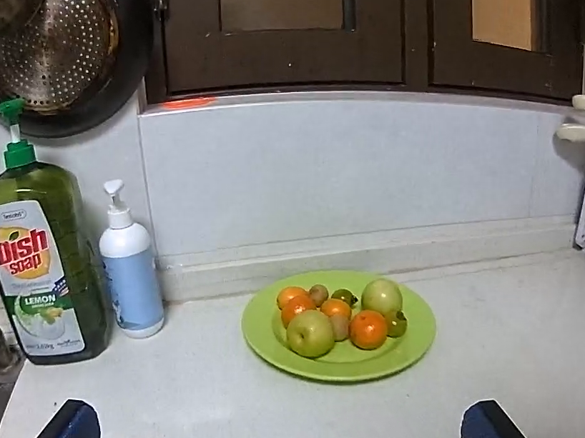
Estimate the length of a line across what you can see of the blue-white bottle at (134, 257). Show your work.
True span ≈ 5.6 cm
Opposite edges: (103, 265), (153, 253)
Span in pixels = sqrt((153 - 103)^2 + (265 - 253)^2) = 51 px
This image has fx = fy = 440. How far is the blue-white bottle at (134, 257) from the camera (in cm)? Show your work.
Depth = focal length * true span / span in pixels = 440 * 5.6 / 51 = 48.3 cm
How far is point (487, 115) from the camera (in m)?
0.55
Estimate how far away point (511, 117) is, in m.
0.56
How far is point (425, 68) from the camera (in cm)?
57.2
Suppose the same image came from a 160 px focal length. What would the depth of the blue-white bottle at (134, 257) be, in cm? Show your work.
Depth = focal length * true span / span in pixels = 160 * 5.6 / 51 = 17.6 cm
